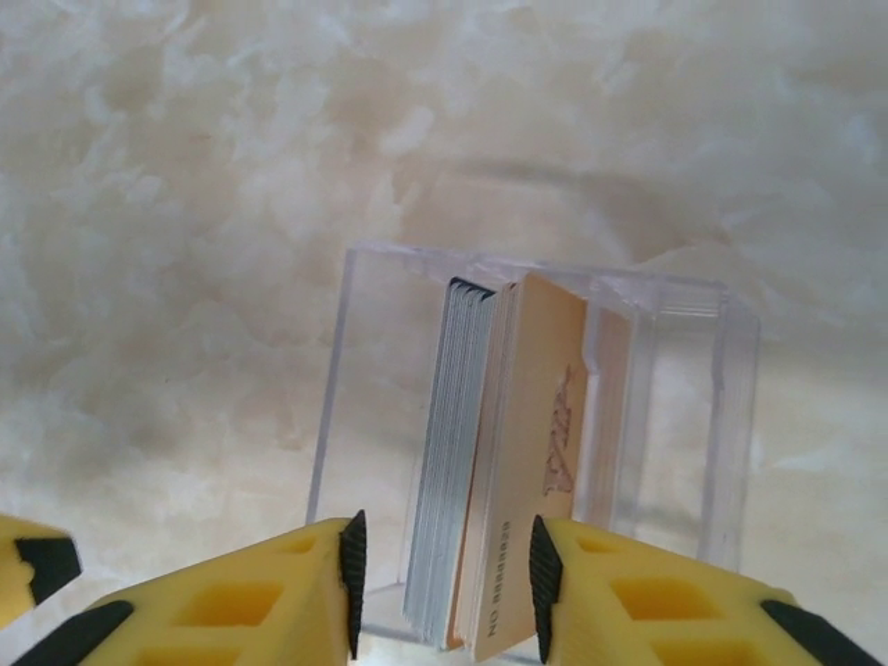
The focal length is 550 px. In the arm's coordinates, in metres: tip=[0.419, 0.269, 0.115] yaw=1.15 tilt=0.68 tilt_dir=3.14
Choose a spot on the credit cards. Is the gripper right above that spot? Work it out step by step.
Credit cards: pixel (484, 458)
Spot straight below the gripper: (491, 515)
Gap right in the image ≈ -0.001 m
Gap up in the image ≈ 0.013 m
Image right, in the arm's axes = (cos(yaw), sin(yaw)) = (cos(1.15), sin(1.15)) = (0.408, 0.913)
Image up, in the arm's axes = (-sin(yaw), cos(yaw)) = (-0.913, 0.408)
Move = gap right · image right + gap up · image up = -0.001 · (0.408, 0.913) + 0.013 · (-0.913, 0.408) = (-0.012, 0.004) m
Target = tip + move = (0.419, 0.269) + (-0.012, 0.004) = (0.407, 0.273) m
Length of the move = √((-0.012)² + 0.004²) = 0.013 m
Lined up (within 0.02 m)? 0.013 < 0.02, so yes
